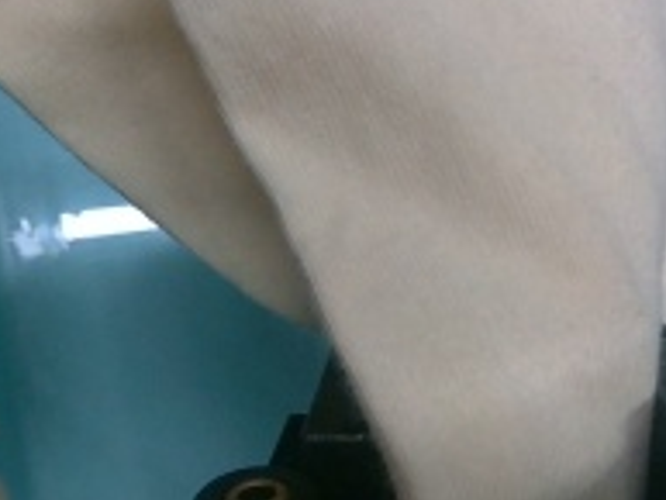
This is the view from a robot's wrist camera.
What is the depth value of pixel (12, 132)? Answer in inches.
7.5
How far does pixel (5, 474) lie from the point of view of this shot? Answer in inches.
6.1
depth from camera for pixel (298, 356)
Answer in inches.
7.1
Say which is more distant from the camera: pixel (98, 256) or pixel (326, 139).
pixel (98, 256)
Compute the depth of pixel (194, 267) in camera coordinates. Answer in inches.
7.2
